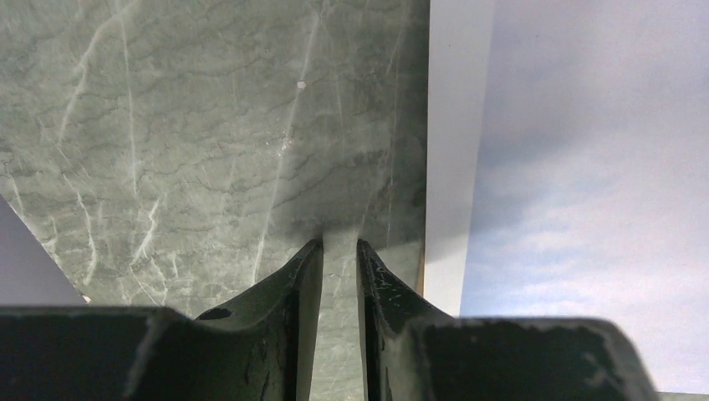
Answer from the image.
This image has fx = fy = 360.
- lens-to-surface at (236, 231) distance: 148 mm
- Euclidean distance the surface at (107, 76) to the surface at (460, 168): 119 mm
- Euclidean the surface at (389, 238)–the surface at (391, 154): 38 mm
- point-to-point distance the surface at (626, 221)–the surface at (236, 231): 152 mm
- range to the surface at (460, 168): 126 mm
